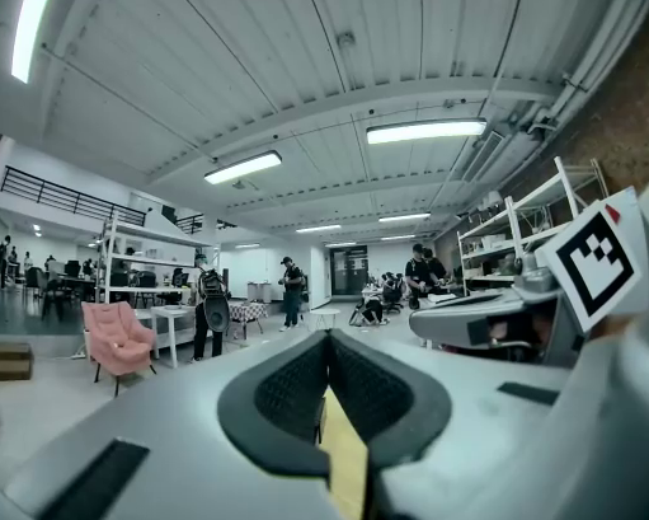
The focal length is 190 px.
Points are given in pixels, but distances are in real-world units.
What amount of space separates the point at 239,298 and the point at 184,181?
13.257 ft

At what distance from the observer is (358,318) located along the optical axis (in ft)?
15.674

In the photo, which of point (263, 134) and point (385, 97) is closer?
point (385, 97)

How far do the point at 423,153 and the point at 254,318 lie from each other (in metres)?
4.284

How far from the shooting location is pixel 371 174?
306.4 centimetres

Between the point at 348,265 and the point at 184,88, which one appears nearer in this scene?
the point at 184,88

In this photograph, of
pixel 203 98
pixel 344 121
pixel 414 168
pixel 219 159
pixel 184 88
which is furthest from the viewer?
pixel 414 168

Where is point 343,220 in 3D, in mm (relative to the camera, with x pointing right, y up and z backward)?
(517, 1056, -5058)

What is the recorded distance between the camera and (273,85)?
4.347ft

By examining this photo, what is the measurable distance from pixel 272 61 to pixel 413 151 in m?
2.187

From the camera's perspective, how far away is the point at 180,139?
5.805ft

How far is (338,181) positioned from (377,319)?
129.84 inches

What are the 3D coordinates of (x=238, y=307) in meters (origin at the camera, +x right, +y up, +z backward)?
(-1.702, -0.960, -3.615)

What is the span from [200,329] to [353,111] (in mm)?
3118

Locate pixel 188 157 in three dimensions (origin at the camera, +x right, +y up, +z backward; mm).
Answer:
(-1916, 1397, -2109)

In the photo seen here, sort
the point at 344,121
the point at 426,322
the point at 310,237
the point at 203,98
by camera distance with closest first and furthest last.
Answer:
the point at 426,322, the point at 203,98, the point at 344,121, the point at 310,237

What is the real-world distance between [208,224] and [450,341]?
474.2 cm

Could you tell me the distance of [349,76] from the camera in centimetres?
126.6

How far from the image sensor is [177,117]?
148.1cm

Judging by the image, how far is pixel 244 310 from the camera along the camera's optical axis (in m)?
3.598

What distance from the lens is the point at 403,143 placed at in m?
2.202

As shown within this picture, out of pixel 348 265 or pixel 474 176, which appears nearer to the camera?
pixel 474 176

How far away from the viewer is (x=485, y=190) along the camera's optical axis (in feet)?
11.292
